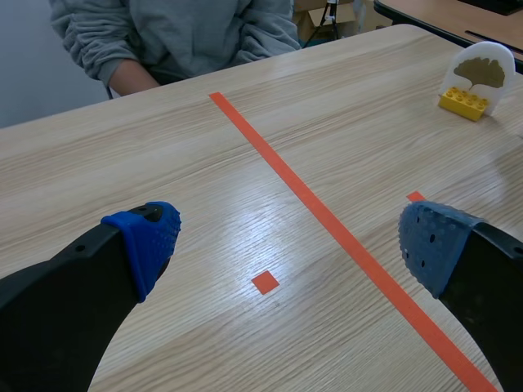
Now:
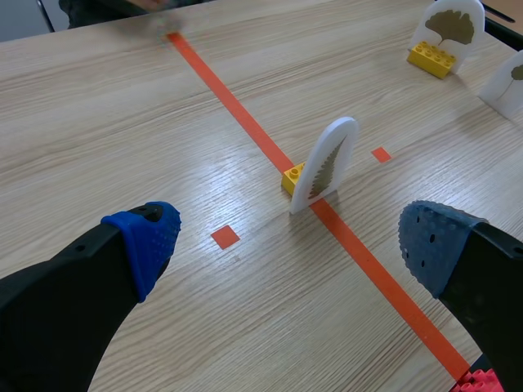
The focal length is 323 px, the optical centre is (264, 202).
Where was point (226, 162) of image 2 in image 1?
[265, 210]
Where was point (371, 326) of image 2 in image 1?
[417, 377]
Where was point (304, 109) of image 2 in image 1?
[338, 157]
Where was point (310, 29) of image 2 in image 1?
[340, 82]
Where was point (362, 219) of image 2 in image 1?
[401, 264]
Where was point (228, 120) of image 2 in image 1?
[266, 170]
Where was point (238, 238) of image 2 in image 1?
[277, 284]
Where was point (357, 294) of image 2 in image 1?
[400, 342]
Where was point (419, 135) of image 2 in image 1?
[456, 178]
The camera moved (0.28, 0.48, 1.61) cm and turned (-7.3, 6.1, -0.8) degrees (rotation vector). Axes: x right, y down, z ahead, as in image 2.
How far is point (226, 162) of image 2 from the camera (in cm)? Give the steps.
Same point in image 1: (265, 210)
Lens distortion: small
Without the rotation = (265, 210) rotated by (7.3, -6.1, 0.8) degrees = (231, 168)
Shift in y = 168 − 162 = 6 px, too small to triangulate
Estimated depth ≈ 35.0 cm
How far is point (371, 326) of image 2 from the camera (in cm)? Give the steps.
Same point in image 1: (417, 377)
Lens distortion: small
Without the rotation = (417, 377) rotated by (7.3, -6.1, 0.8) degrees = (368, 323)
Shift in x = 368 − 371 = -3 px, too small to triangulate
Estimated depth ≈ 27.3 cm
